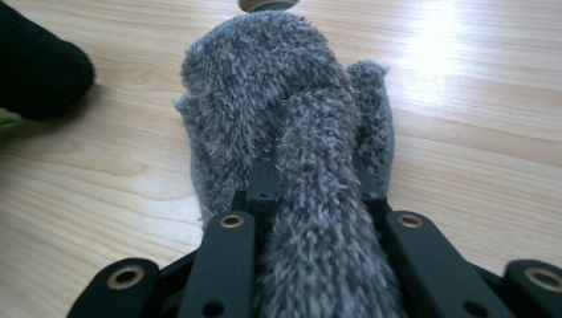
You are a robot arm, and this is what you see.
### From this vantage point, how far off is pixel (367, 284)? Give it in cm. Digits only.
5.9

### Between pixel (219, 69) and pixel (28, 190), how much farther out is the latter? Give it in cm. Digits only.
3.7

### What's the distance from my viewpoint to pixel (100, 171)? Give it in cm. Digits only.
14.6

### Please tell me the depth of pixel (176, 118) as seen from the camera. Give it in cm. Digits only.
16.0

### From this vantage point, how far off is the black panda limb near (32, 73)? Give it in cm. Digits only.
14.5

